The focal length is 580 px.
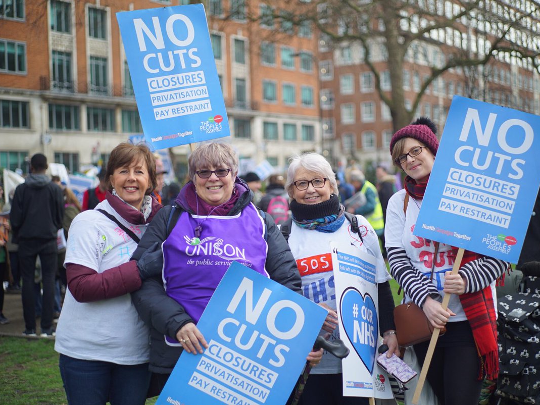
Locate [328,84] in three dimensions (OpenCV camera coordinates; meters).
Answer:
(6.96, -14.06, 68.27)

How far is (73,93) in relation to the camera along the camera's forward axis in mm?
40133

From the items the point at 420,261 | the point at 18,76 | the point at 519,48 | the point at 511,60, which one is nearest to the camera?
the point at 420,261

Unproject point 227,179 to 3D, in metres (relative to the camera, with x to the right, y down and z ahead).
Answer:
(-0.22, -0.12, 2.97)

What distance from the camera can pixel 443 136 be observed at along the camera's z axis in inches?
121

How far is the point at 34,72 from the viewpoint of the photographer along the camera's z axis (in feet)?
127

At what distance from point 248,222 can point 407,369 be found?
116 cm

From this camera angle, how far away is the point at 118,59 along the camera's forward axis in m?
42.5

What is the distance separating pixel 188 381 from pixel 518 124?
2.15 metres

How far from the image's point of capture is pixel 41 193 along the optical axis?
727cm

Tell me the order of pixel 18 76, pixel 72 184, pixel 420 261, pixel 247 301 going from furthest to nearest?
pixel 18 76 > pixel 72 184 > pixel 420 261 > pixel 247 301

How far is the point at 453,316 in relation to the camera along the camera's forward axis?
3.10 meters

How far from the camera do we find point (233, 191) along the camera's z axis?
3.07m

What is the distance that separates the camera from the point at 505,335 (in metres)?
4.36

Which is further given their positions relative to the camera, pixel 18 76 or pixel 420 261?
pixel 18 76

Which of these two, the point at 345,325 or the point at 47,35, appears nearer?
the point at 345,325

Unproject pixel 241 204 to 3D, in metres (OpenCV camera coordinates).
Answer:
(-0.15, 0.01, 2.99)

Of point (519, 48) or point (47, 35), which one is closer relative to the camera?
point (519, 48)

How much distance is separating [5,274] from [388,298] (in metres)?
7.88

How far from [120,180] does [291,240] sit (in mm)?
1012

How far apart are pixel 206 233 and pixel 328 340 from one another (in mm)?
842

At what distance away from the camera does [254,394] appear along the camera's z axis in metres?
2.68

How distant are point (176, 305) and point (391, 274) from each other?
1278mm
